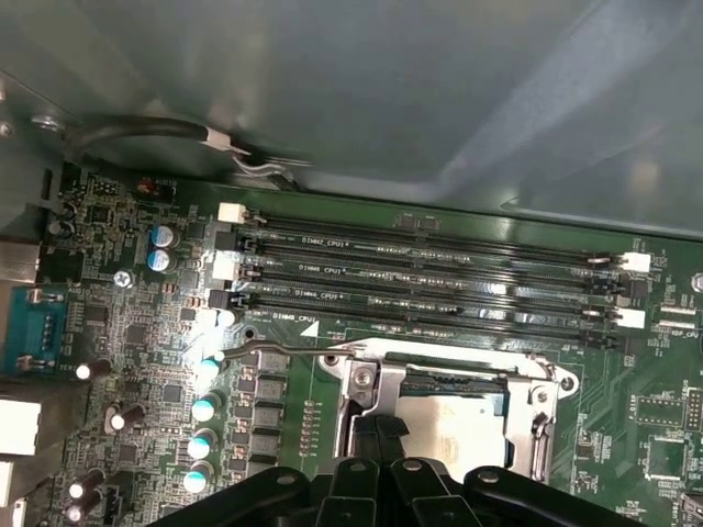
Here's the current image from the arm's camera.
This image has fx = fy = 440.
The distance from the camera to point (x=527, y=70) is 7 cm.
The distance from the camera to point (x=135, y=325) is 17 cm.
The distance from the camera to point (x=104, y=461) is 16 cm.
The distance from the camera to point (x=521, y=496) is 10 cm.
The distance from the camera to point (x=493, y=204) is 16 cm.
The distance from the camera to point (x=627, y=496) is 17 cm.
